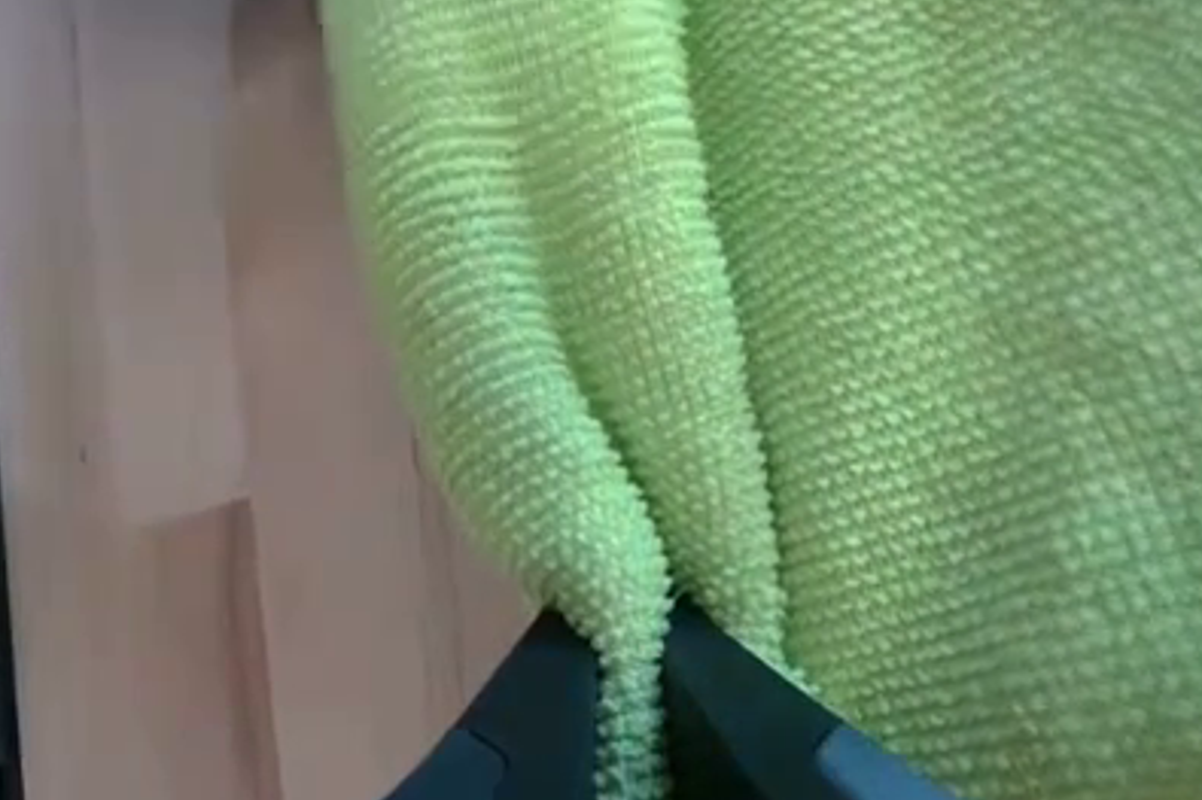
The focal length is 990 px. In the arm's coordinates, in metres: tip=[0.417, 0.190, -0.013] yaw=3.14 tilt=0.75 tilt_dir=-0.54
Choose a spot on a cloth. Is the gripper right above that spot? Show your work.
Cloth: pixel (628, 603)
Where the gripper would land: (632, 643)
Gap right in the image ~ 0.008 m
Gap up in the image ~ 0.006 m
Image right, in the arm's axes = (cos(yaw), sin(yaw)) = (cos(3.14), sin(3.14)) = (-1.000, 0.002)
Image up, in the arm's axes = (-sin(yaw), cos(yaw)) = (-0.002, -1.000)
Move = gap right * image right + gap up * image up = 0.008 * (-1.000, 0.002) + 0.006 * (-0.002, -1.000) = (-0.008, -0.006) m
New position = tip + move = (0.417, 0.190) + (-0.008, -0.006) = (0.409, 0.184) m
Length of the move = sqrt((-0.008)**2 + (-0.006)**2) = 0.010 m
Lined up (within 0.02 m)? 0.010 < 0.02, so yes
